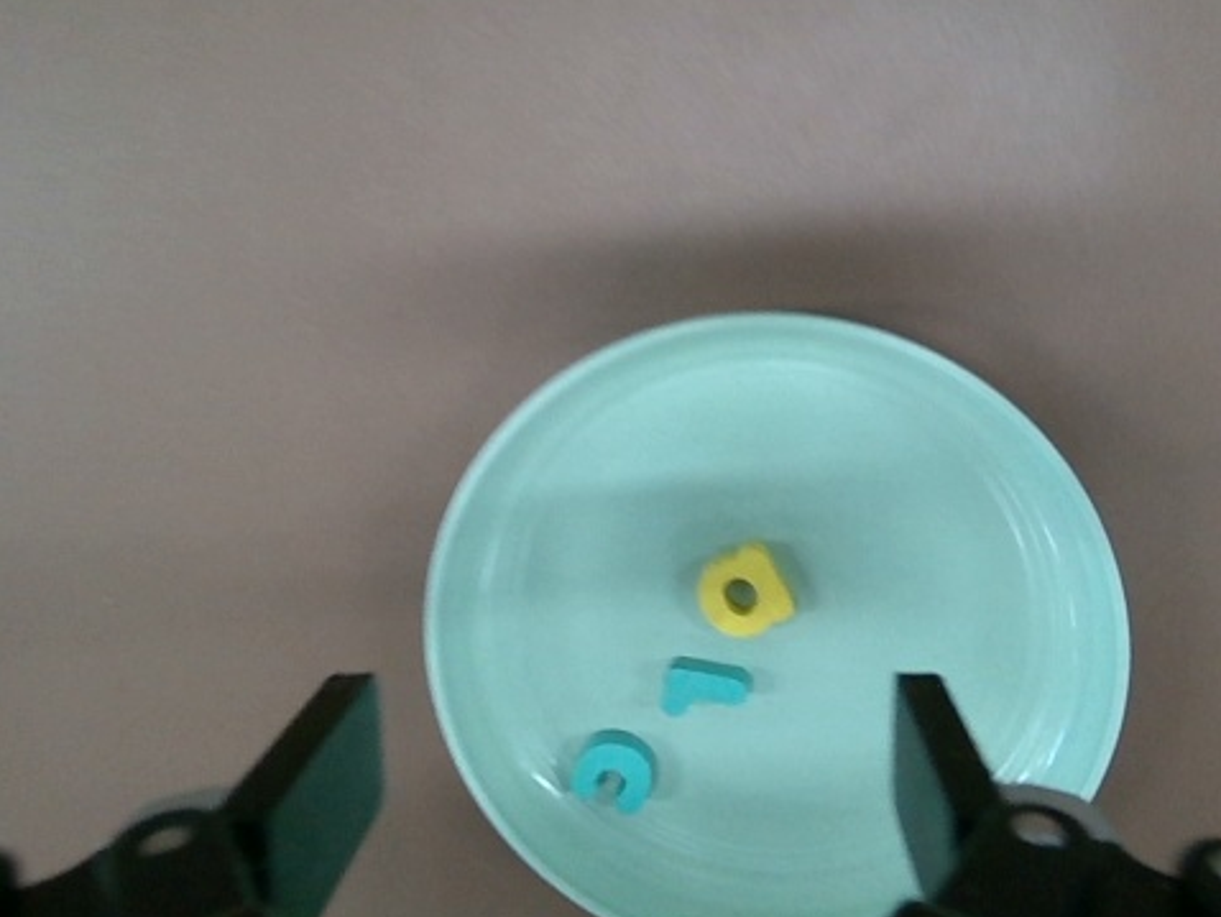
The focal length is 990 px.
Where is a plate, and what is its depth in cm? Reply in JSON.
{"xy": [933, 537], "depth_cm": 28.2}
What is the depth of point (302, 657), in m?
0.319
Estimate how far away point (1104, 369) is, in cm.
27.8
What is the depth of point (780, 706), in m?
0.296
